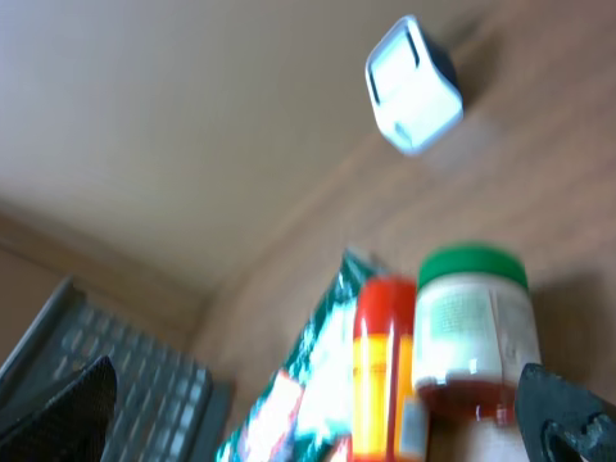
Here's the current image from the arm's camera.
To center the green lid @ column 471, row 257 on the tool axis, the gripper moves 8.8 centimeters right and 4.1 centimeters down.
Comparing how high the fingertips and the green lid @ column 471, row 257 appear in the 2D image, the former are lower.
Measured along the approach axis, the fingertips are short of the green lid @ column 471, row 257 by 13.8 centimeters.
